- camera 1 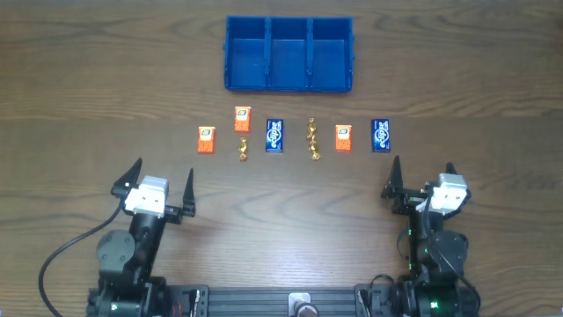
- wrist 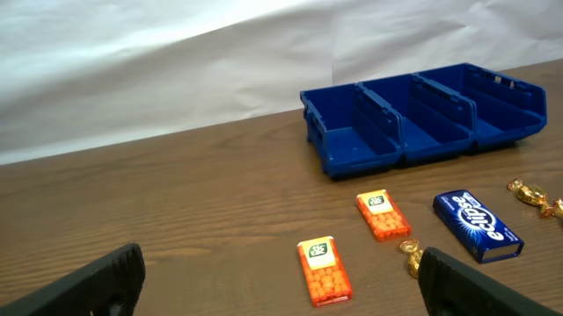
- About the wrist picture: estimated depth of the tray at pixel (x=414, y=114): 19in
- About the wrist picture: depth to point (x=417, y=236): 12in
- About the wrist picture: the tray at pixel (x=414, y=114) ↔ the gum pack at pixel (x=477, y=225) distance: 10in
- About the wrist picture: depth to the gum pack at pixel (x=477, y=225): 10in
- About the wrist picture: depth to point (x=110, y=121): 23in
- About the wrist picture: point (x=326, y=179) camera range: 16in
